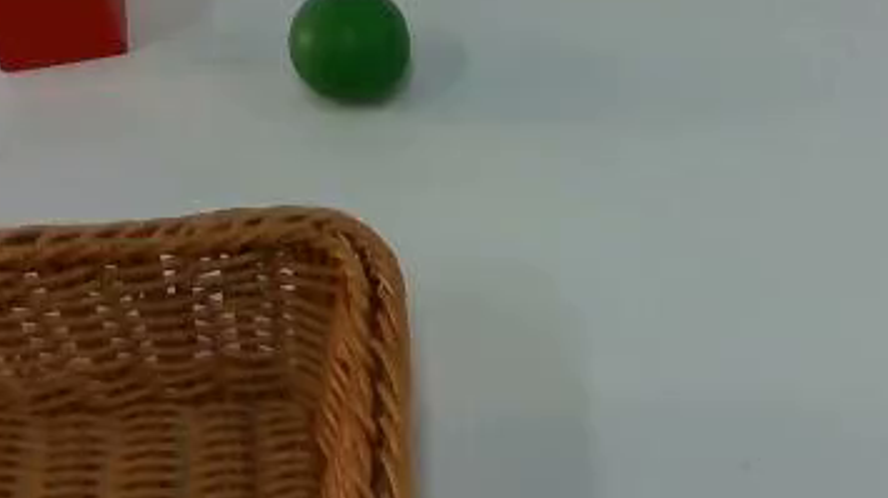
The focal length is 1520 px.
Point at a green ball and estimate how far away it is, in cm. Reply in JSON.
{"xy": [348, 43], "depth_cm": 55.1}
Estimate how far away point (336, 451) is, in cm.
43.2
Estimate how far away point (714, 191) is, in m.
0.536
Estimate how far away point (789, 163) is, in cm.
54.3
